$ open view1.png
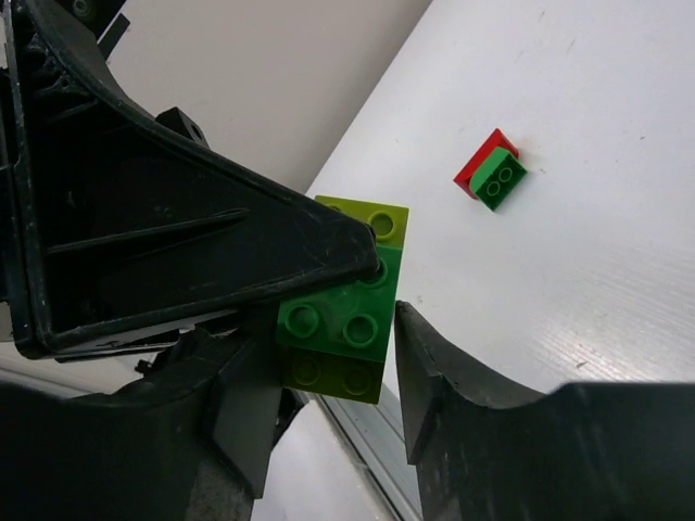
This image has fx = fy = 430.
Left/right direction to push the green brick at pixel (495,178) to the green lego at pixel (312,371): left.
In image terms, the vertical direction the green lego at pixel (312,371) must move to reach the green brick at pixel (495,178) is up.
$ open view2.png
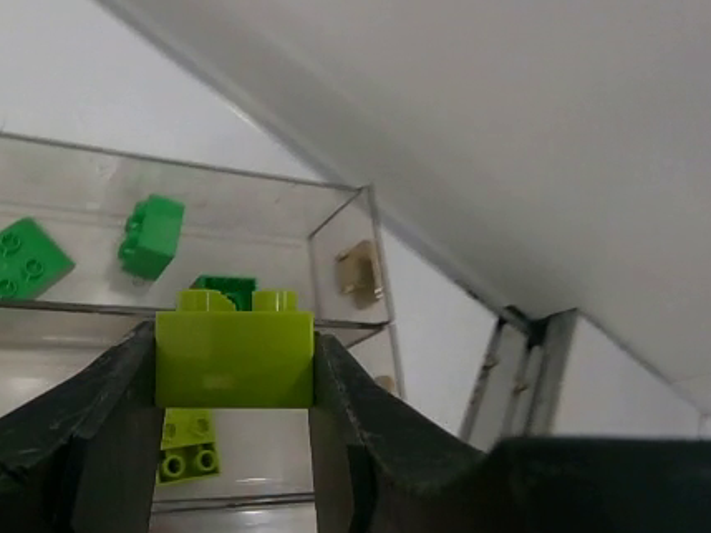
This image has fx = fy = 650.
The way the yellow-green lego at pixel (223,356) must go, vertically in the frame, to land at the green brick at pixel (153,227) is up.
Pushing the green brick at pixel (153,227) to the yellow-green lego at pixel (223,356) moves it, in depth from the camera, closer
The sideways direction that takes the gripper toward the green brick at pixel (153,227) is left.
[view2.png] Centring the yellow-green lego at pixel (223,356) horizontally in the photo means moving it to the right.
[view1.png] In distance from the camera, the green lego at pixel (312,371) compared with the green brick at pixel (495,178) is closer.
